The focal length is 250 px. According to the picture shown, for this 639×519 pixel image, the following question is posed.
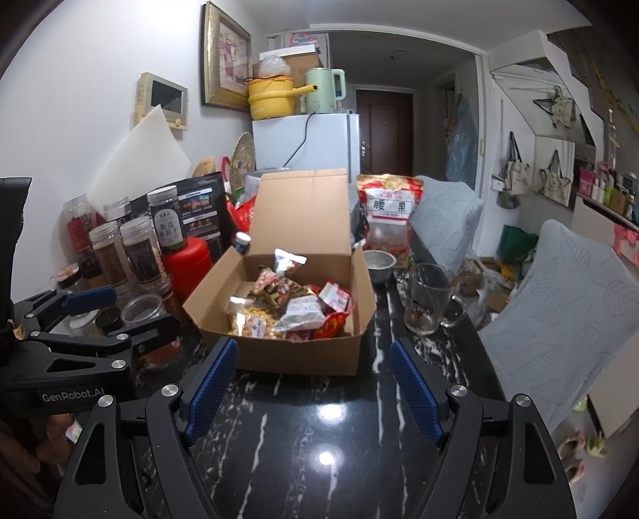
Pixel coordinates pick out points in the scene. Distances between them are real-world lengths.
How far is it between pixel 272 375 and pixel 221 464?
6.54 inches

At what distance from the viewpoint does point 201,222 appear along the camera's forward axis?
50.0cm

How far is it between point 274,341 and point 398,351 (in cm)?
22.5

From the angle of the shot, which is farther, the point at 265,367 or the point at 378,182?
the point at 378,182

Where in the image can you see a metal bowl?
(380, 264)

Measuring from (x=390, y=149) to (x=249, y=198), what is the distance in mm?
3504

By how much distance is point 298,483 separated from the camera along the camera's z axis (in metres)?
0.21

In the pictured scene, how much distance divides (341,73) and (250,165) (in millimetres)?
654

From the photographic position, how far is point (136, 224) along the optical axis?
0.32 m

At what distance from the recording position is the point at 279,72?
830 millimetres

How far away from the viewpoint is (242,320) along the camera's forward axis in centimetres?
39.7

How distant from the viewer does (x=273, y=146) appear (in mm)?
1061

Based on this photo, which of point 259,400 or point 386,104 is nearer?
point 259,400

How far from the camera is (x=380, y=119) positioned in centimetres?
322.7

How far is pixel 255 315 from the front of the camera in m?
0.41

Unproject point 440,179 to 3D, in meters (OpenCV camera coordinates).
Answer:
(1.668, -1.226, 2.785)

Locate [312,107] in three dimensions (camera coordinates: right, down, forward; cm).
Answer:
(-1.1, -78.0, 97.3)

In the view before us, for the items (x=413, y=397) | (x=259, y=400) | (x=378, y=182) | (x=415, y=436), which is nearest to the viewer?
(x=413, y=397)
